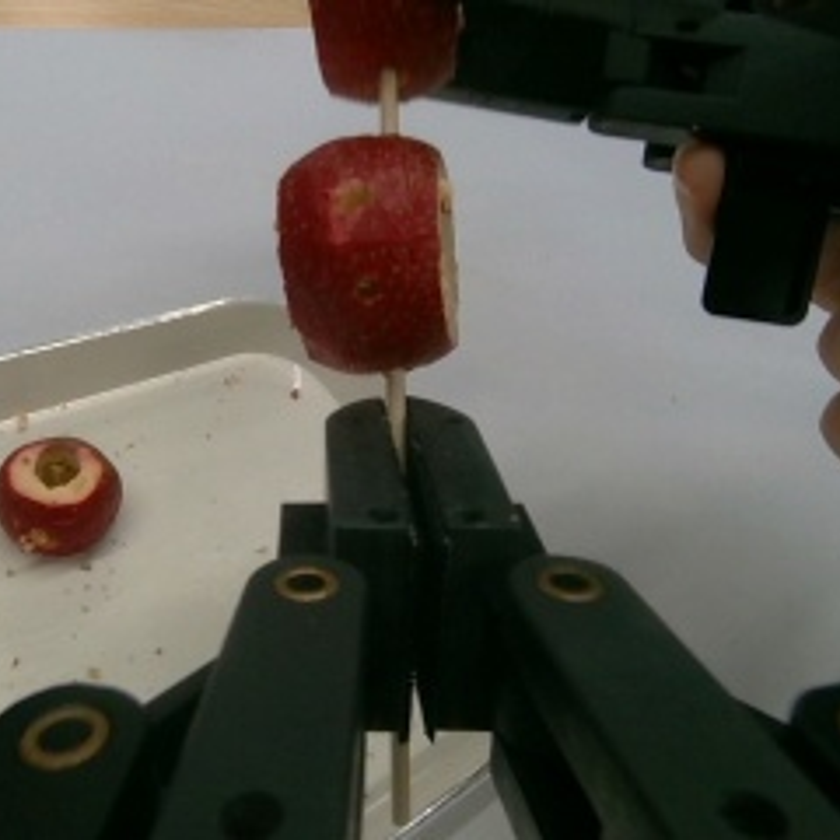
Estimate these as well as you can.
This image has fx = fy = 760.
The red fruit chunk @ [362, 190] is roughly 1.9 centimeters across.
Taking depth into account, the red fruit chunk @ [362, 190] and the shallow white tray @ [187, 390] are 15.9 centimeters apart.
The depth of the red fruit chunk @ [362, 190] is 8.0 centimeters.
Relative to the camera, the shallow white tray sits at a depth of 23.3 centimeters.
